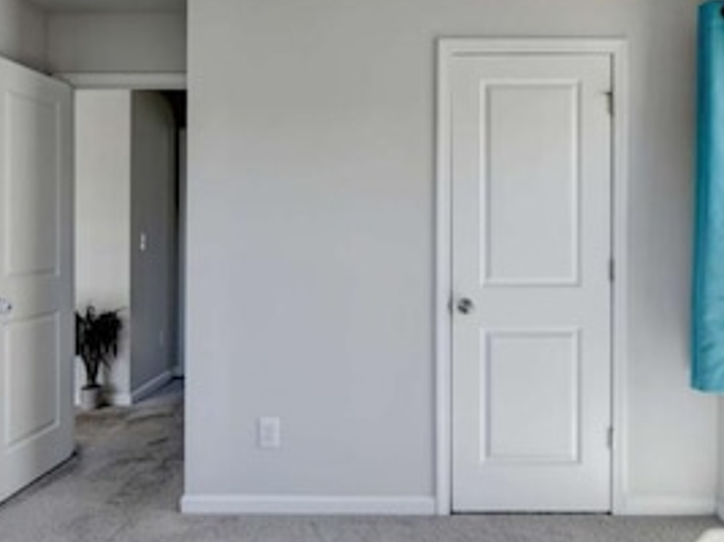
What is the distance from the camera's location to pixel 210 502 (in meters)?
3.38

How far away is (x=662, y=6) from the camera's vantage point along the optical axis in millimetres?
3128

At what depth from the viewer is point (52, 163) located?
390 centimetres

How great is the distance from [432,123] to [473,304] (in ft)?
2.59

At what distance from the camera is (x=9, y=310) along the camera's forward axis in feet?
11.6

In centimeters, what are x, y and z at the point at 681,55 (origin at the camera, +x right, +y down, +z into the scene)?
(136, -91, 313)

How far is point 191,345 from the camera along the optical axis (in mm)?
3344

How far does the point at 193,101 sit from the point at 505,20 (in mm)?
1366

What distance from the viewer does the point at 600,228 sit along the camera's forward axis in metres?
3.20

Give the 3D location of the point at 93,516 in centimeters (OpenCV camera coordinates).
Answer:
(-110, 101, 337)

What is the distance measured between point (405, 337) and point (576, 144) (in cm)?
109

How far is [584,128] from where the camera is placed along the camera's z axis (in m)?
3.19

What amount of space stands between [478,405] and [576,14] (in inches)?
67.2

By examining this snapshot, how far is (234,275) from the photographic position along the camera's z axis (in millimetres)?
3345

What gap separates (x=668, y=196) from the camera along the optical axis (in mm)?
3168

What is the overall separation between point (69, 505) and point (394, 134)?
84.0 inches

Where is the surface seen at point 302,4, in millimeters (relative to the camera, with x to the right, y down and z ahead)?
(-239, -1138, 3260)

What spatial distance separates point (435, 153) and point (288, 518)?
64.8 inches
